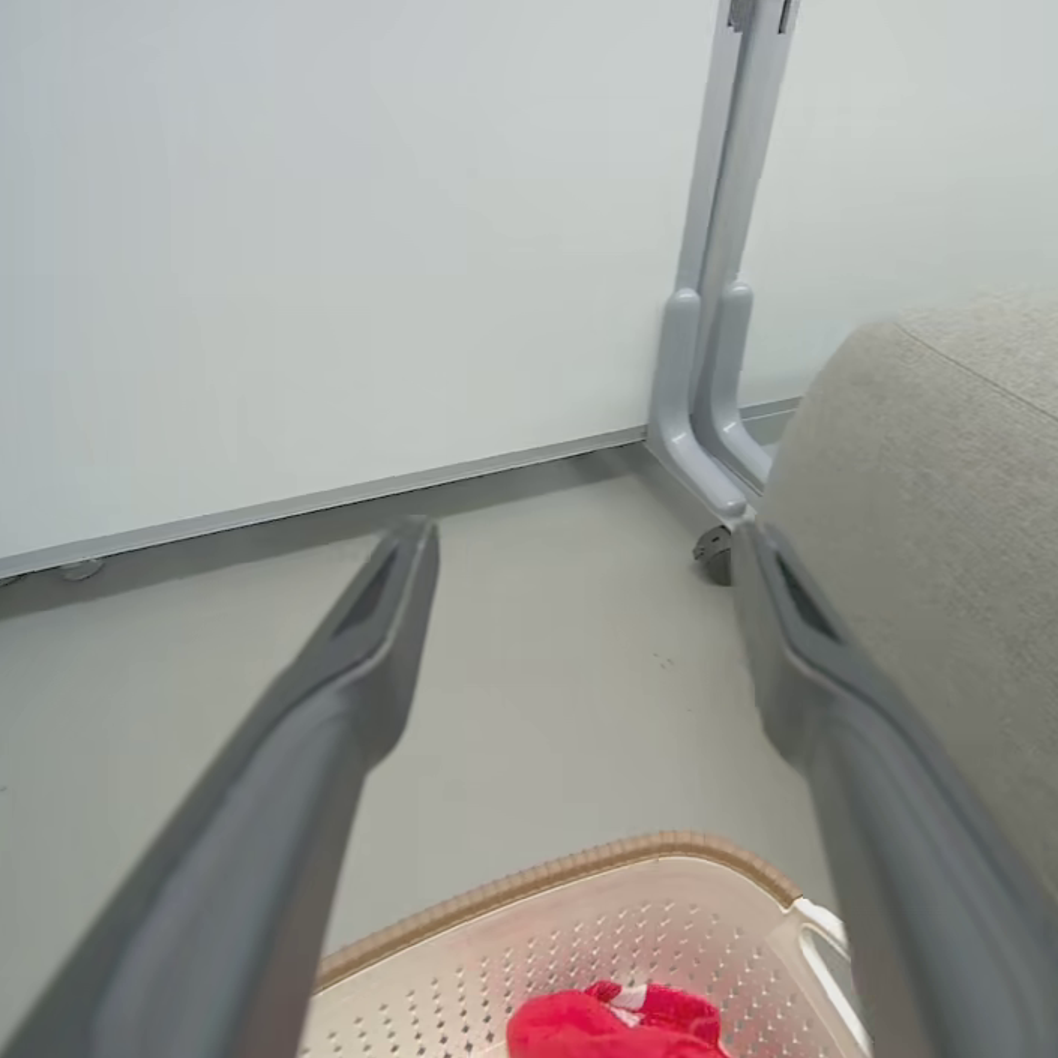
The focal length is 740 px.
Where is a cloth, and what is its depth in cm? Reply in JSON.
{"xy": [599, 1027], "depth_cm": 36.9}
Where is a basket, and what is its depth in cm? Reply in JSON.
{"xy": [665, 911], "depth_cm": 38.9}
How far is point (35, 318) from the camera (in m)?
0.50
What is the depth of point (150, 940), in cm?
5.3
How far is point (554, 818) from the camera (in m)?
0.53
